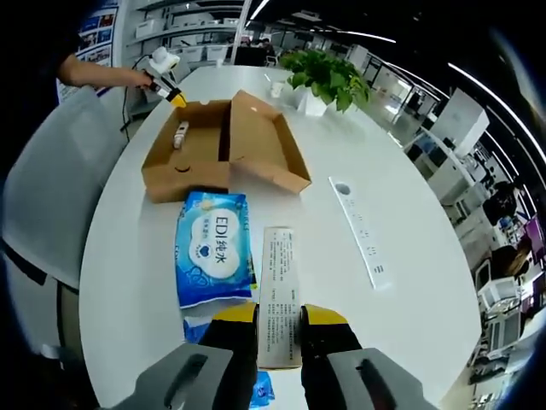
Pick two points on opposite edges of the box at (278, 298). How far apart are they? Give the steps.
True span ≈ 2.4 cm
Edges: (260, 298), (299, 298)
Apparent span = 299 − 260 = 39 px
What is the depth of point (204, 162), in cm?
24.6
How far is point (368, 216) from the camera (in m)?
0.399
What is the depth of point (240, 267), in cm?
23.5
